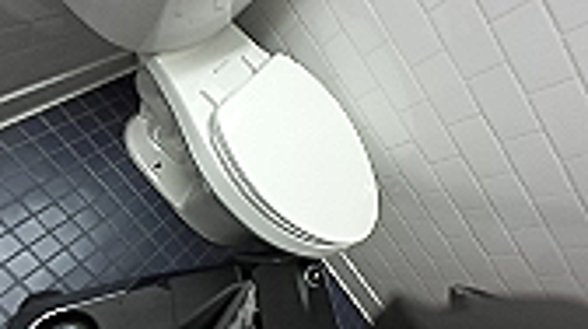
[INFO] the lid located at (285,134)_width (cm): 41.7
